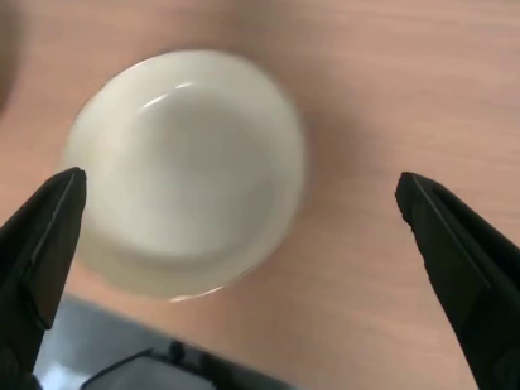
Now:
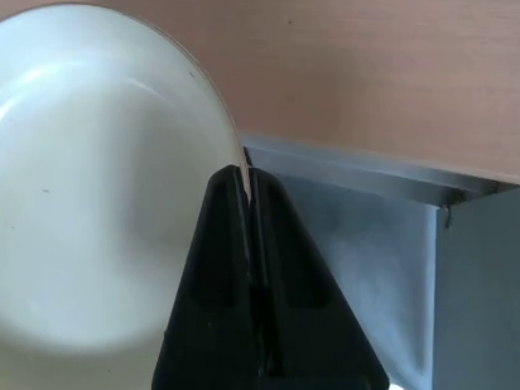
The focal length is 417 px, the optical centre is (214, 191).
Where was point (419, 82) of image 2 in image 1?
[420, 346]
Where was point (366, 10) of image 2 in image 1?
[365, 249]
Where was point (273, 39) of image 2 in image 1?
[261, 260]
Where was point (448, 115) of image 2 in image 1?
out of view
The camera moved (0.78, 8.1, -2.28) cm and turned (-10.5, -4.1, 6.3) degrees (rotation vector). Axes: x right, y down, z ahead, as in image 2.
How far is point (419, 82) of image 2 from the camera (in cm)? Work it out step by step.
Same point in image 1: (420, 346)
Lens distortion: small
With the camera's turn undone = (420, 346) rotated by (10.5, 4.1, -6.3) degrees = (460, 244)
Disparity in y = 244 - 82 = 162 px
Pixels from centre = 244 - 191 = 53 px
Depth = (focal length × move down - pixels from centre × move ahead) / disparity = (417 × 8.1 - 53 × (-2.28)) / 162 = (3377.7 - (-120.84)) / 162 = 3498.54 / 162 = 21.6 cm
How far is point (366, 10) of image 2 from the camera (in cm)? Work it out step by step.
Same point in image 1: (365, 249)
Lens distortion: small
With the camera's turn undone = (365, 249) rotated by (10.5, 4.1, -6.3) degrees = (400, 154)
Disparity in y = 154 - 10 = 144 px
Pixels from centre = 154 - 191 = -37 px
Depth = (focal length × move down - pixels from centre × move ahead) / disparity = (417 × 8.1 - (-37) × (-2.28)) / 144 = (3377.7 - 84.36) / 144 = 3293.34 / 144 = 22.9 cm
